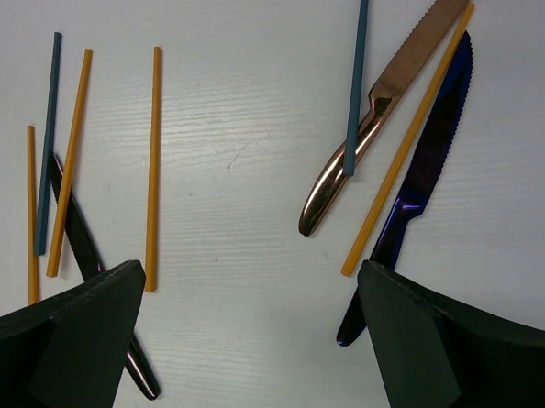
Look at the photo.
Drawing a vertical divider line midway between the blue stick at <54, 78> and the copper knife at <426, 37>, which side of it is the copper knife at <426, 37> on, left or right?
right

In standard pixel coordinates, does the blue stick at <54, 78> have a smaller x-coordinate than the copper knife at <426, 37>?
yes

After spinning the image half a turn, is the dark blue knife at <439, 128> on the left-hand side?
yes

